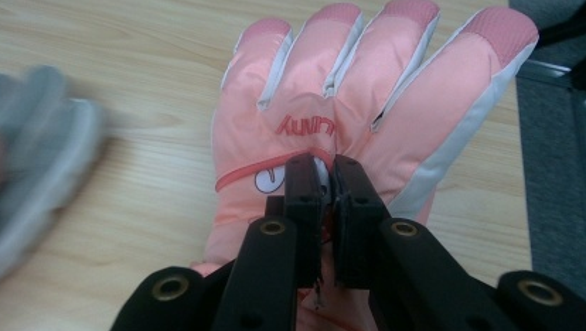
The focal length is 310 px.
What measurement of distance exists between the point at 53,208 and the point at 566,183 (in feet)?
3.81

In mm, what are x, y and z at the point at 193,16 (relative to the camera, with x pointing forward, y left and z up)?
(247, 81, 121)

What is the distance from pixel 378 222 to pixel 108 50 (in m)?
0.24

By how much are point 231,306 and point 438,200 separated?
6.65 inches

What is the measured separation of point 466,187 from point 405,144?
0.334 ft

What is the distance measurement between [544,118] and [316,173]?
118.9 centimetres

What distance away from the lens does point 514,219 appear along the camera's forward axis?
7.24 inches

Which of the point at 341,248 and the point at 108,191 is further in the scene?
the point at 108,191

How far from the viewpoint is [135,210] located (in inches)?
6.94

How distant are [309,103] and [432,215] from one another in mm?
104

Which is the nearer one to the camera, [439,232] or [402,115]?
[402,115]

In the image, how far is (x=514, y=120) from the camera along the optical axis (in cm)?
21.6

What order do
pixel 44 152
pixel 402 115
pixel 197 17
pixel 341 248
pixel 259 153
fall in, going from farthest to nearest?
pixel 197 17
pixel 44 152
pixel 259 153
pixel 402 115
pixel 341 248

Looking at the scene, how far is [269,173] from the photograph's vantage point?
0.13m

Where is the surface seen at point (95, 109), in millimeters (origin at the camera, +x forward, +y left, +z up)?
(172, 112, 32)

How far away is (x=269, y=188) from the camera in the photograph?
0.416 ft

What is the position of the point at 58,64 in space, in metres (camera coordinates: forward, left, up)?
(0.220, 0.170, 0.074)

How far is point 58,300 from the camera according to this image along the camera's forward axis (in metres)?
0.15

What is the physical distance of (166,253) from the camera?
0.17 meters

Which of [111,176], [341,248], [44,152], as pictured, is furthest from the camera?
[111,176]

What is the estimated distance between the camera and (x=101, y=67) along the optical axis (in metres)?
0.22

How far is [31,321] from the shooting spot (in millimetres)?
150

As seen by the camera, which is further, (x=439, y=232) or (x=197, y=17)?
(x=197, y=17)
